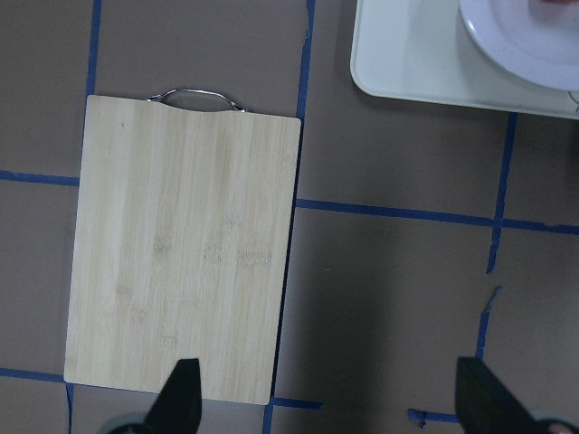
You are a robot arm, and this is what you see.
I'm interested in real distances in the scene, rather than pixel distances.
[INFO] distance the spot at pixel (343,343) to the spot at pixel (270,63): 33.3 cm
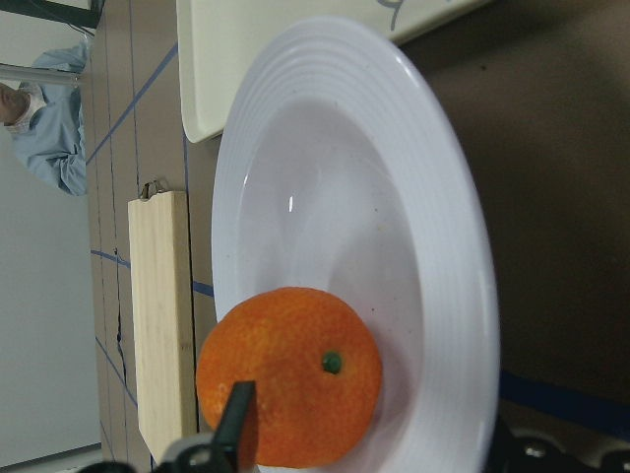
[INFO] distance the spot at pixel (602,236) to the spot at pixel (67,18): 123.4 cm
